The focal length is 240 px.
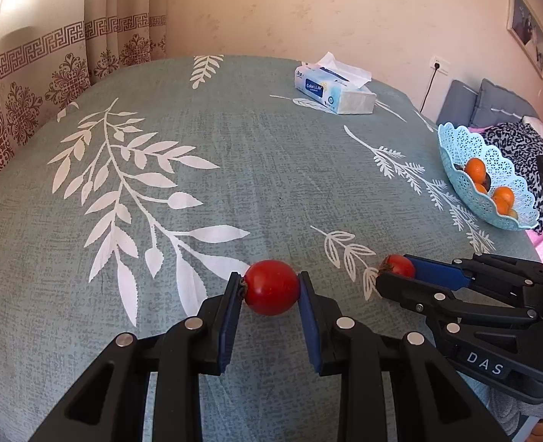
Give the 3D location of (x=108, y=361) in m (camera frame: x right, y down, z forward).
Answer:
(-0.050, 0.043, 0.050)

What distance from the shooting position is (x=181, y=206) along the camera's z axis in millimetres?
174

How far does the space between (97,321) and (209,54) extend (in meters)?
1.152

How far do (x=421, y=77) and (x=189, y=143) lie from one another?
58.78 inches

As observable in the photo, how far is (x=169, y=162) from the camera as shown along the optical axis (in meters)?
0.208

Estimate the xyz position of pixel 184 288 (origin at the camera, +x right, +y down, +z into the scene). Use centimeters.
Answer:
(-5.3, 4.1, 13.2)

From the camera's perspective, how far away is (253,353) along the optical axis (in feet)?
0.371

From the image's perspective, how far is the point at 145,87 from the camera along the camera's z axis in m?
0.330

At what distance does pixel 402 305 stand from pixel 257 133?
0.227 m

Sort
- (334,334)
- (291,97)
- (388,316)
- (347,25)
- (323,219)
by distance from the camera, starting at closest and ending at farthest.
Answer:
(334,334) → (388,316) → (323,219) → (291,97) → (347,25)

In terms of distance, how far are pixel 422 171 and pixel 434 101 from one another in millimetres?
1430

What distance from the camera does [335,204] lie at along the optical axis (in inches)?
7.96

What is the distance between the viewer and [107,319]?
0.107 m

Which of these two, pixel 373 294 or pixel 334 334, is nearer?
pixel 334 334

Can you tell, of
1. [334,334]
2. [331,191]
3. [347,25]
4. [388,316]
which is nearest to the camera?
[334,334]

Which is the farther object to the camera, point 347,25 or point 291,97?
point 347,25

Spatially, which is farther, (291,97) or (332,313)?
(291,97)

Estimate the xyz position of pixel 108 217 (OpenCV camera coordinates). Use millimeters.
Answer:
(-131, -3, 156)

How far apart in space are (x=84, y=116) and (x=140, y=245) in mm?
277

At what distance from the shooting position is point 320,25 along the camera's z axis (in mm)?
810

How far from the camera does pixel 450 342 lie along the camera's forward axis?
0.229 ft

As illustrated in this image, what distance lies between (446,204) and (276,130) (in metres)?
0.232

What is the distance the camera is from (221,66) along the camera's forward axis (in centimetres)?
39.2
